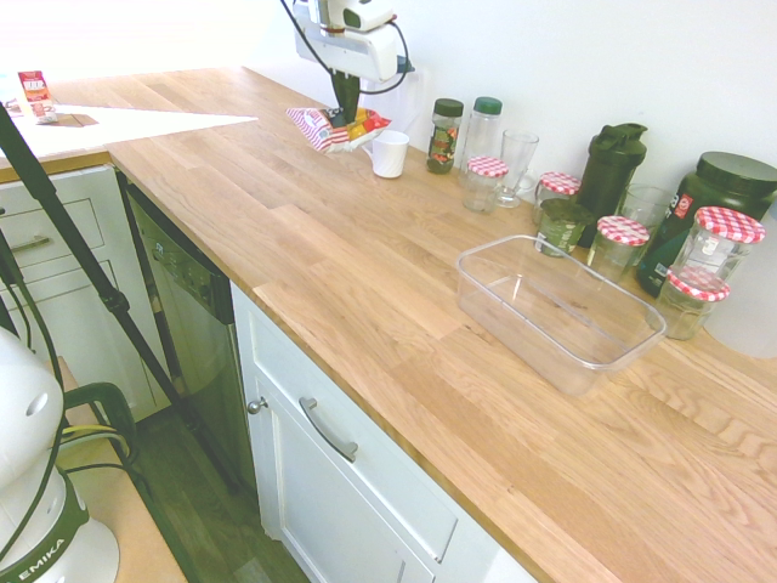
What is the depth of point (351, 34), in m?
0.696
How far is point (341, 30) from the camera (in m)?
0.712
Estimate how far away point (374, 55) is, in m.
0.697
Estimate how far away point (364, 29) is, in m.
0.670
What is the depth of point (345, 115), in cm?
84.0
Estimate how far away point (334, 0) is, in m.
0.669
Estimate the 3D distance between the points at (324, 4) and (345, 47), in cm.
7.1
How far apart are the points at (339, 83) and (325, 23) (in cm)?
11.1
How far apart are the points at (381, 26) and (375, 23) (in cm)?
1.5
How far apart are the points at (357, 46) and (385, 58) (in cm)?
5.3
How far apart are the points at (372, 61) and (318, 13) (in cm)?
10.0
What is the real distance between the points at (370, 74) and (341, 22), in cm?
8.3
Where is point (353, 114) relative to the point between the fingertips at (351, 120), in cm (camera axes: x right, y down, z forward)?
0.6, -0.5, -1.6
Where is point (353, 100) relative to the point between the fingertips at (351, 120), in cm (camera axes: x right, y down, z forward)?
0.7, -2.1, -4.1
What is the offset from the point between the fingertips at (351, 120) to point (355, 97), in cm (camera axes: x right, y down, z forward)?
1.0, -2.5, -4.2
